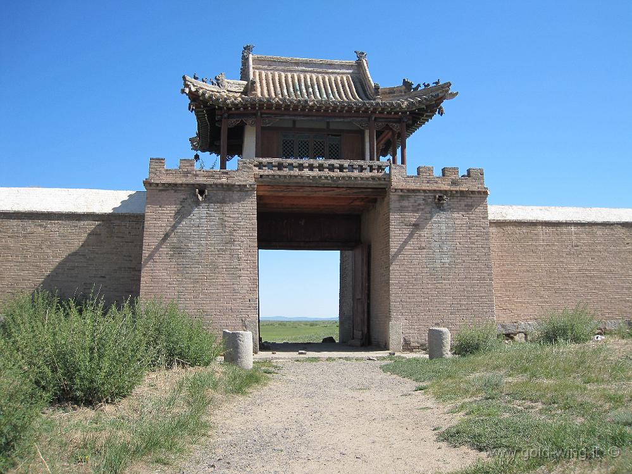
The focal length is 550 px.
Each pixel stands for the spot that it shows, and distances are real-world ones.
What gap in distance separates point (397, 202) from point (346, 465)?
10363 mm

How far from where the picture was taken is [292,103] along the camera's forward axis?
50.2 feet

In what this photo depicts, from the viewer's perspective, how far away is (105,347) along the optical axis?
7111 millimetres

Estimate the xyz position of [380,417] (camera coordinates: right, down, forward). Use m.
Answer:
(0.89, 2.49, 7.54)

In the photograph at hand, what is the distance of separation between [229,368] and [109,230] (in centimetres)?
755

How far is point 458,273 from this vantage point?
15.2 metres

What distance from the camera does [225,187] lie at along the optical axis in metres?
14.8

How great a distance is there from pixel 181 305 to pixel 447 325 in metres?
7.11

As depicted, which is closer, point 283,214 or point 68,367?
point 68,367

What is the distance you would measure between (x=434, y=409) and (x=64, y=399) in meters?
4.89

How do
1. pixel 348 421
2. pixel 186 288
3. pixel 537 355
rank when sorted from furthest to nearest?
pixel 186 288, pixel 537 355, pixel 348 421

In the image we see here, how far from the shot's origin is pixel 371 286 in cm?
1720

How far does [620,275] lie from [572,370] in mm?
10421

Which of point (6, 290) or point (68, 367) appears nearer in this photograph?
point (68, 367)

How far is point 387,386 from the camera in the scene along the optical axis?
9781 mm

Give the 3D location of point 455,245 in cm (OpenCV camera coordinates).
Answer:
(392, 25, 1533)

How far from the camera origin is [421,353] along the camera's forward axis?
1458cm

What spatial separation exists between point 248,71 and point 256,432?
43.2 ft

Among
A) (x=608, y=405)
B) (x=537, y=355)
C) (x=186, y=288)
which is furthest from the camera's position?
(x=186, y=288)

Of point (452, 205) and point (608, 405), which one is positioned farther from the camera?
point (452, 205)

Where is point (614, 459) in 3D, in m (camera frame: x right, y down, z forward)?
(2.45, 1.82, 4.50)

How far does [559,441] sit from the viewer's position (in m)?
5.06

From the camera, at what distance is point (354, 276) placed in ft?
61.3
